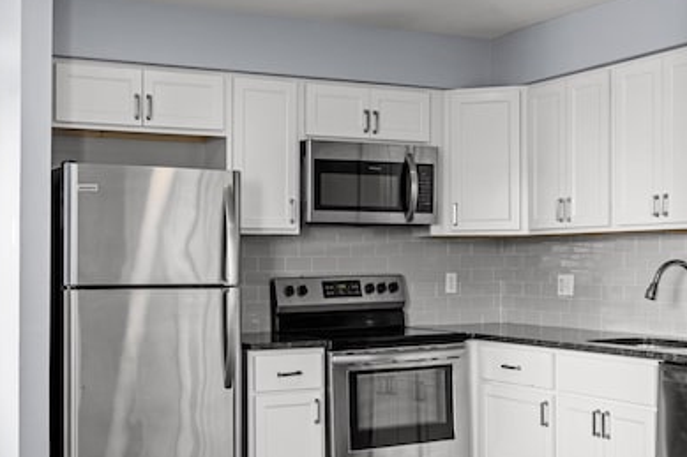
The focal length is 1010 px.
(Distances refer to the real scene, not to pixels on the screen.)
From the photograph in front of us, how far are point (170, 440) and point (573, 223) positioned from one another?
2.11 meters

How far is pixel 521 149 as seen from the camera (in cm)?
507

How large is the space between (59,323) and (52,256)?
0.27m

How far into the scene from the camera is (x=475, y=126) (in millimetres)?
5167

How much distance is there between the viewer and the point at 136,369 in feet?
13.1

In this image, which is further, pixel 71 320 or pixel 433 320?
pixel 433 320

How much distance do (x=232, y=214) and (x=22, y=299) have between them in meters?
0.92

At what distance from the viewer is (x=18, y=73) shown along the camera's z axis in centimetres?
394

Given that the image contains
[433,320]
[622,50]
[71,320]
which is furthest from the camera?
[433,320]

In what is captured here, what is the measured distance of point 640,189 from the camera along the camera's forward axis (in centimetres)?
444

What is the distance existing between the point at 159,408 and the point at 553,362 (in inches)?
67.5

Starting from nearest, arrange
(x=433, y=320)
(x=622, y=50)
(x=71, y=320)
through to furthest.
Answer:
1. (x=71, y=320)
2. (x=622, y=50)
3. (x=433, y=320)

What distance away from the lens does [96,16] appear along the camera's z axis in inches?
172

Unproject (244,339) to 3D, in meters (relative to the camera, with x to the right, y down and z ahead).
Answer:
(-0.45, 0.51, 4.56)

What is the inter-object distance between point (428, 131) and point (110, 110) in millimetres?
1670

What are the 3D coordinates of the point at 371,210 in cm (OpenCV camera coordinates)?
(14, -9, 499)

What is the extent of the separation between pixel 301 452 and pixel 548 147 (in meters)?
1.88

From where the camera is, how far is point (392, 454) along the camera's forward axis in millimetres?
4665

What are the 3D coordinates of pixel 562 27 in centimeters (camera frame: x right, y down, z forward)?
(105, -96, 495)

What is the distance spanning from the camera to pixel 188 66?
4568 mm

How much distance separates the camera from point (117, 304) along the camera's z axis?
3.96 meters

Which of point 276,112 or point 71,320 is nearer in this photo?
point 71,320
